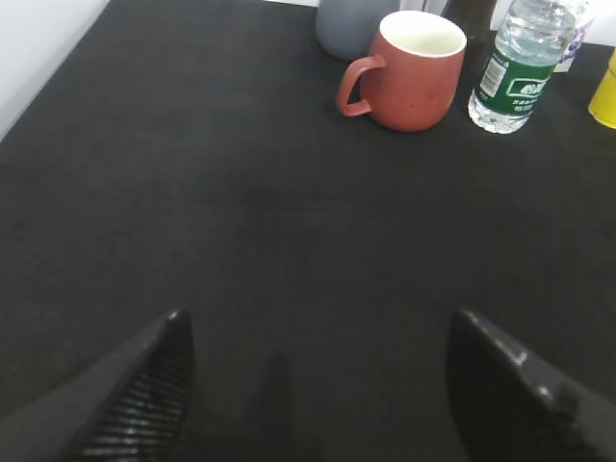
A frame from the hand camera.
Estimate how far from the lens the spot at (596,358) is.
Looks like 0.310 meters.

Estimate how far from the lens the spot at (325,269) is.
Looks like 0.337 meters.

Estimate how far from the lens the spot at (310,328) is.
Looks like 0.305 meters.

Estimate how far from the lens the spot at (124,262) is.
Looks like 0.326 meters.

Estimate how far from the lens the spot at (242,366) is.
Looks like 0.284 meters.

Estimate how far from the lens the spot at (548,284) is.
Looks like 0.346 meters.

